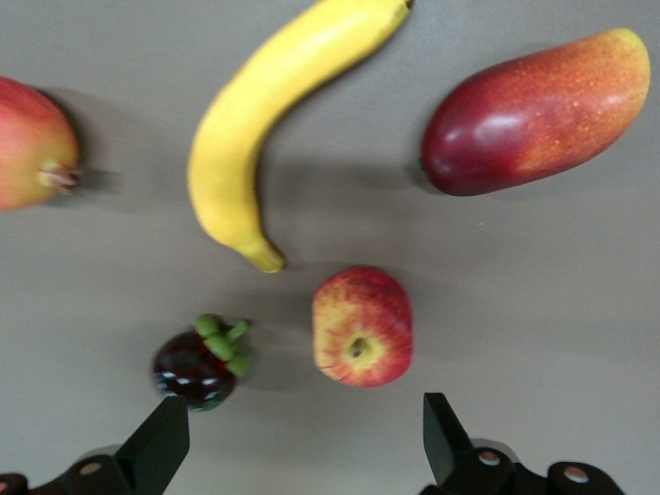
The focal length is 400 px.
Question: Need depth of point 538,441 from the camera. Roughly is fine.
Answer: 13 in

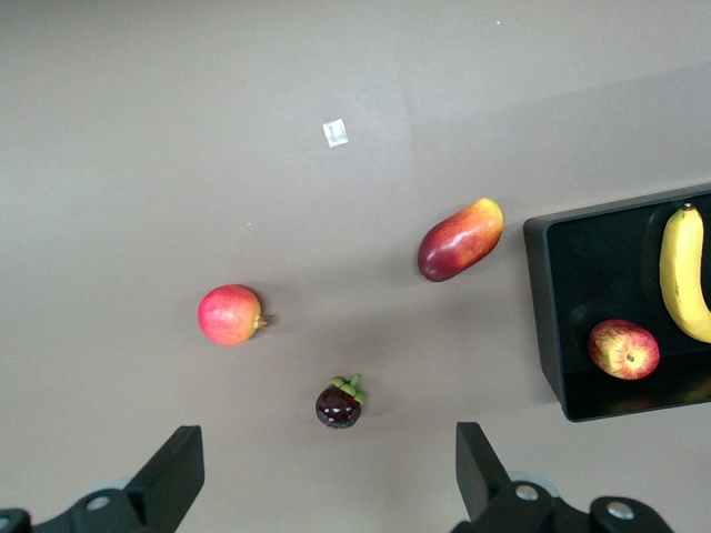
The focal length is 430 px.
Question: Need depth of point 138,27 from the camera. Roughly is fine.
Answer: 21 in

